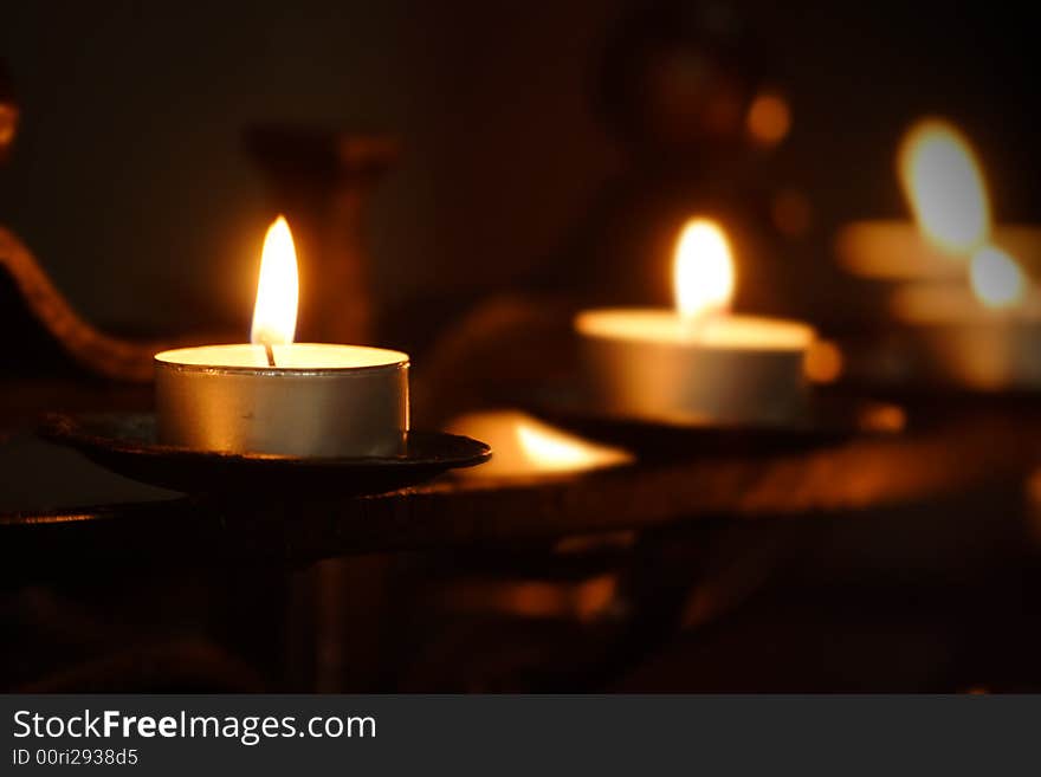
Would the lit tea light candle @ column 283, row 384 go between two walls 2 cm apart? Reply YES or NO.

NO.

Please compute the straight-line distance between the lit tea light candle @ column 283, row 384 and the candlestick base @ column 253, row 470.

Around 1.7 cm.

What is the depth value of the lit tea light candle @ column 283, row 384?

Around 35.0 cm.

Please tell me the depth of the candlestick base @ column 253, row 470 as seen from the camera.

Around 33.8 cm.

